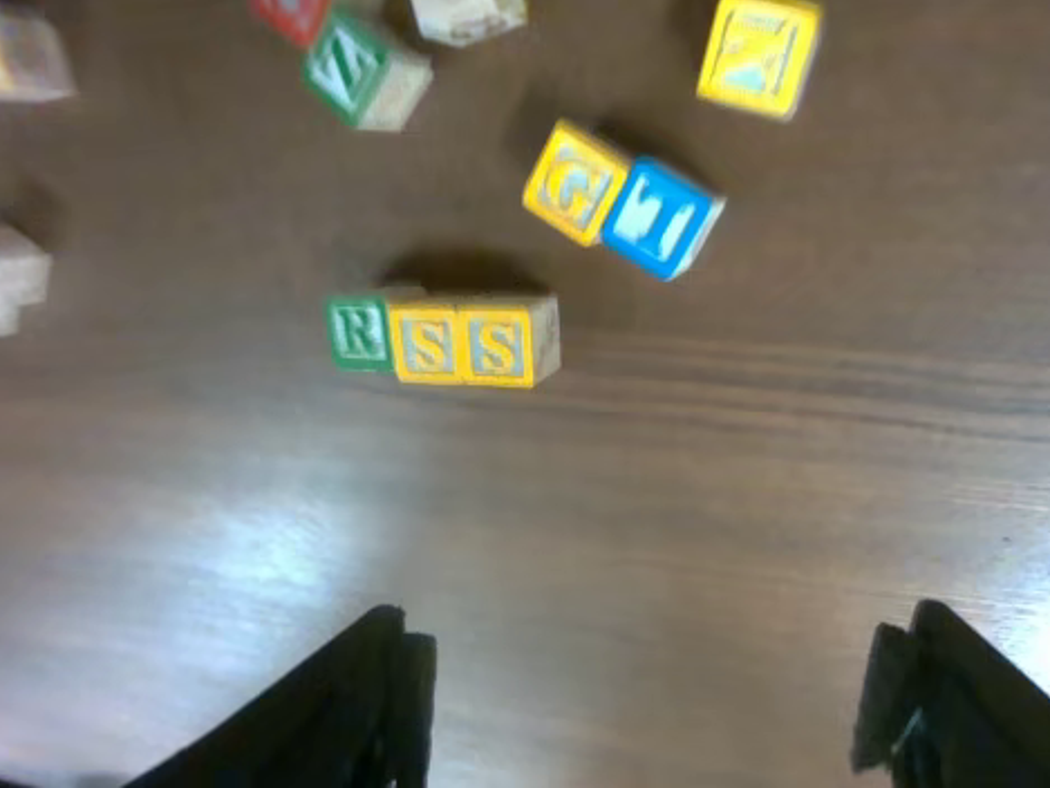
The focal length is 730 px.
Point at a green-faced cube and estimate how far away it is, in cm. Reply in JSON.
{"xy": [366, 72], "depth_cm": 26.4}
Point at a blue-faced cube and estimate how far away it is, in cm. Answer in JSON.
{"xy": [666, 213], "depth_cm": 24.7}
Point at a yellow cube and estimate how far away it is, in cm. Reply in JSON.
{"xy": [769, 23], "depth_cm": 22.0}
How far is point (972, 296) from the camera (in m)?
0.253
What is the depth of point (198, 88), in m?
0.323
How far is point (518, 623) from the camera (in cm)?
35.5
